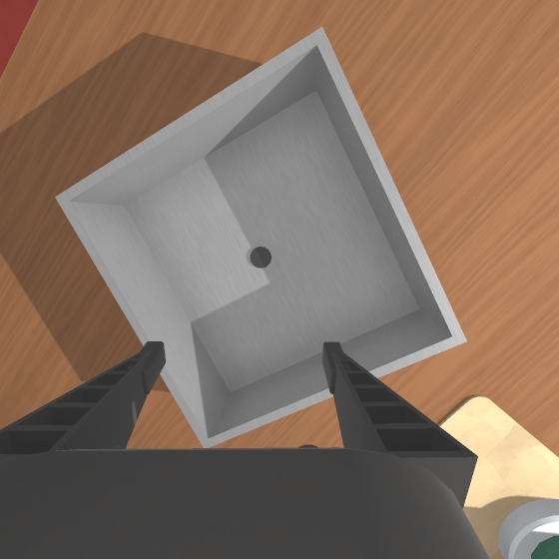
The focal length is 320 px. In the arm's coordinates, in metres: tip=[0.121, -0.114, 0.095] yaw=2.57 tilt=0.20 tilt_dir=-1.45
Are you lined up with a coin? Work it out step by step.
Coin: at (261, 257)
Spot straight below the gripper: (283, 278)
Offset right in the image ≈ -0.020 m
Offset up in the image ≈ 0.019 m
Image right, in the arm's axes = (cos(yaw), sin(yaw)) = (cos(2.57), sin(2.57)) = (-0.841, 0.541)
Image up, in the arm's axes = (-sin(yaw), cos(yaw)) = (-0.541, -0.841)
Move = offset right · image right + offset up · image up = -0.020 · (-0.841, 0.541) + 0.019 · (-0.541, -0.841) = (0.007, -0.027) m
New position = tip + move = (0.121, -0.114) + (0.007, -0.027) = (0.128, -0.141) m
Length of the move = √(0.007² + (-0.027)²) = 0.028 m
Lined up (within 0.02 m)? 0.028 ≥ 0.02, so no
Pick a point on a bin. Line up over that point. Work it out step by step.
Bin: at (282, 198)
Spot straight below the gripper: (283, 278)
Offset right in the image ≈ -0.001 m
Offset up in the image ≈ 0.070 m
Image right, in the arm's axes = (cos(yaw), sin(yaw)) = (cos(2.57), sin(2.57)) = (-0.841, 0.541)
Image up, in the arm's axes = (-sin(yaw), cos(yaw)) = (-0.541, -0.841)
Move = offset right · image right + offset up · image up = -0.001 · (-0.841, 0.541) + 0.070 · (-0.541, -0.841) = (-0.037, -0.059) m
New position = tip + move = (0.121, -0.114) + (-0.037, -0.059) = (0.084, -0.173) m
Length of the move = √((-0.037)² + (-0.059)²) = 0.070 m
Already lined up (within 0.02 m)? 0.070 ≥ 0.02, so no
